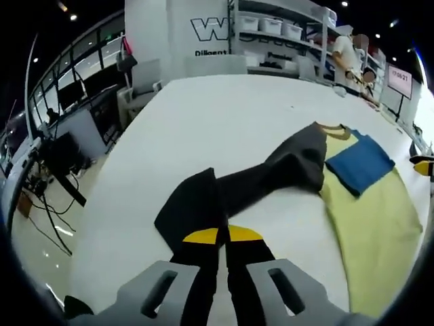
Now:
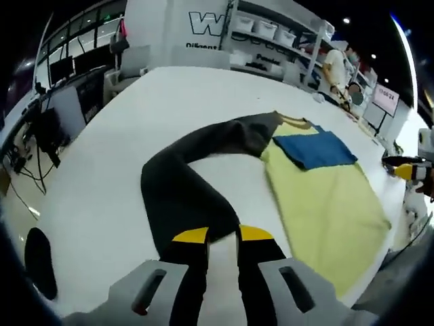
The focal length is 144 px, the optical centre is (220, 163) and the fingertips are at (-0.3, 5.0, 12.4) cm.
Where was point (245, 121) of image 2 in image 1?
[296, 150]
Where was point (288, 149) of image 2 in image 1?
[341, 174]
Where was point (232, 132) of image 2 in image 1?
[289, 168]
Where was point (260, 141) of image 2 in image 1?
[318, 173]
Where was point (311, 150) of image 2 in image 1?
[358, 167]
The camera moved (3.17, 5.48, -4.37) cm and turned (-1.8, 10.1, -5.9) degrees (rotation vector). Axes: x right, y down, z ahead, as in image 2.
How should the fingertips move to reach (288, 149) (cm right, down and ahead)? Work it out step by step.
Match in image 1: (341, 174)
Lens distortion: too large to triangulate
Depth ≈ 24.0 cm
Right of the camera ≈ 12.3 cm
Down from the camera ≈ -2.4 cm
Offset = (right, down, depth) - fingertips = (12.3, -2.4, 24.0) - (-0.3, 5.0, 12.4) = (12.6, -7.4, 11.6) cm
Between the fingers? no
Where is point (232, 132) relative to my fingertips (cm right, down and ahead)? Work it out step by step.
Match in image 1: (289, 168)
Lens distortion: small
Without the rotation = (289, 168) rotated by (1.8, -10.1, 5.9) degrees = (259, 169)
Disparity in y = 169 - 132 = 37 px
Pixels from centre = 169 - 163 = 6 px
Depth = (focal length × move down - pixels from centre × move ahead) / disparity = (144 × 5.48 - 6 × (-4.37)) / 37 = (789.12 - (-26.22)) / 37 = 815.34 / 37 = 22.0 cm
Right of the camera = (x - centre x) × depth / focal length = (232 - 220) × 22.0 / 144 = 1.8 cm
Down from the camera = (y - centre y) × depth / focal length = (132 - 163) × 22.0 / 144 = -4.7 cm
Offset = (right, down, depth) - fingertips = (1.8, -4.7, 22.0) - (-0.3, 5.0, 12.4) = (2.1, -9.7, 9.6) cm
Between the fingers? no
